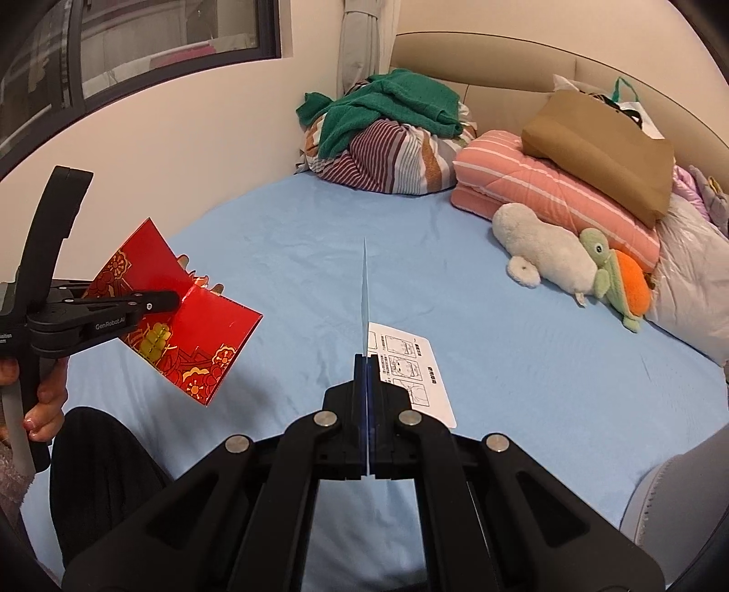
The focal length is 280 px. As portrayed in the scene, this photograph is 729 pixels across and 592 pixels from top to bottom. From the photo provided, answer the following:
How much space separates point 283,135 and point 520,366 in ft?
3.389

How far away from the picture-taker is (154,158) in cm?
57.9

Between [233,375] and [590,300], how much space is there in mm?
704

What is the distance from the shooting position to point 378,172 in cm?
77.5

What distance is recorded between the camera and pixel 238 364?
15.42 inches

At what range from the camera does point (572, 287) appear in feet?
1.521

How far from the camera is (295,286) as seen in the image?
1.712 feet

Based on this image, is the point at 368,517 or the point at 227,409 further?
the point at 227,409

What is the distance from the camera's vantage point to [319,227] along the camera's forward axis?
68.0 centimetres

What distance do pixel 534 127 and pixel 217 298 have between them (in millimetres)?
743

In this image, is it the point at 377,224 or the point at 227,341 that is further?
the point at 377,224

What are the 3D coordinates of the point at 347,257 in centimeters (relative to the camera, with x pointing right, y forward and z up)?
(-3.4, 58.4, 7.6)

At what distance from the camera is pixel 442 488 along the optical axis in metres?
0.051

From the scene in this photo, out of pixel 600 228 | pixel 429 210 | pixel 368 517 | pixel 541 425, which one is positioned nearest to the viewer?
pixel 368 517

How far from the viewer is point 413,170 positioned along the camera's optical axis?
73.6 centimetres

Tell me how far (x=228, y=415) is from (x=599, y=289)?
27.99 inches

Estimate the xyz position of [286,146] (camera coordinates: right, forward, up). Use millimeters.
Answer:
(-295, 939, 560)
